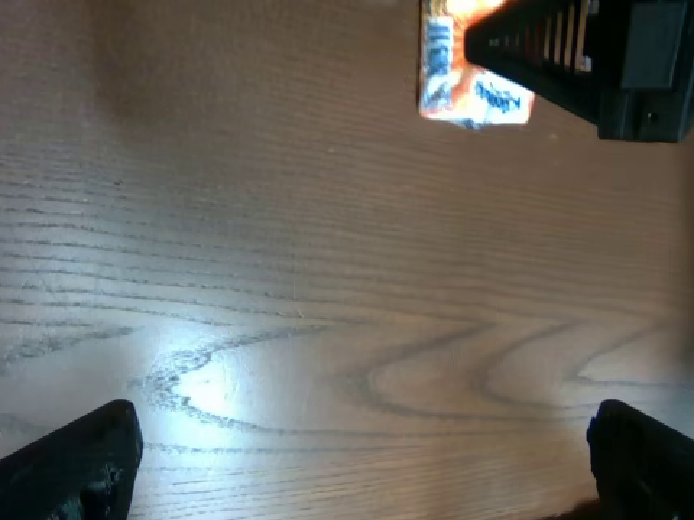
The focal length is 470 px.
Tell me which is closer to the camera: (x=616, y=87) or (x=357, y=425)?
(x=616, y=87)

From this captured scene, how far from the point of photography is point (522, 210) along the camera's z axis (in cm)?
30.6

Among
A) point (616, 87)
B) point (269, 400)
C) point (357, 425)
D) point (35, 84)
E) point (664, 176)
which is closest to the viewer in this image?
point (616, 87)

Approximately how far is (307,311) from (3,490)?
20.7 centimetres

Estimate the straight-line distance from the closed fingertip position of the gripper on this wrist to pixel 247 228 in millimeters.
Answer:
162

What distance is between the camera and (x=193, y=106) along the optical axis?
0.213 m

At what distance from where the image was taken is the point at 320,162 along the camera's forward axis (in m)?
0.244

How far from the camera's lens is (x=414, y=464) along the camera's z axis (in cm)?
34.2

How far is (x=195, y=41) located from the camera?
8.07 inches

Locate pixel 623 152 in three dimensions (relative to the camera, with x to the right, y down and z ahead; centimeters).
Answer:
(19.6, -7.6, 32.5)

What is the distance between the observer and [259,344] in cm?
26.4

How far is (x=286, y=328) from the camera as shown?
0.267 metres

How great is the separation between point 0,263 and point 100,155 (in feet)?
0.207

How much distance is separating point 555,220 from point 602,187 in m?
0.045

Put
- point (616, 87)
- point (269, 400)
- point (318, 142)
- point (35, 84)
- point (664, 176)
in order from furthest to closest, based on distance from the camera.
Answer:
point (664, 176), point (269, 400), point (318, 142), point (35, 84), point (616, 87)

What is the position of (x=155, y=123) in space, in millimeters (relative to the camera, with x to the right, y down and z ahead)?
(-85, -60, 209)

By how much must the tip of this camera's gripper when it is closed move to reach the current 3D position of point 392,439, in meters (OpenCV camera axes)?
(0.030, 0.092, 0.231)

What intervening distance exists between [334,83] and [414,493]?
0.972ft

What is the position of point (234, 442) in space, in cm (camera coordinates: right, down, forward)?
(-6.6, 10.8, 27.8)

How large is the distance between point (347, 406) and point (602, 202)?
0.230 meters

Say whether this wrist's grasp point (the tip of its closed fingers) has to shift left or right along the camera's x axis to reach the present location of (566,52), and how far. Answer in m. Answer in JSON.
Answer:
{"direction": "right", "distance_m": 0.084}

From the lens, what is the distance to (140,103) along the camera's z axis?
205 millimetres

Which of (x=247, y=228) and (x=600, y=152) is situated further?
(x=600, y=152)

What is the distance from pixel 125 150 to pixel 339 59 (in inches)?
4.28

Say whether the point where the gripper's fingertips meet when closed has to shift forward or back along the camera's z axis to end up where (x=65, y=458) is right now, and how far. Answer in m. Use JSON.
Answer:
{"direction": "back", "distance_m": 0.021}

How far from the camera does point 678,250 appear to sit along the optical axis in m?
0.386
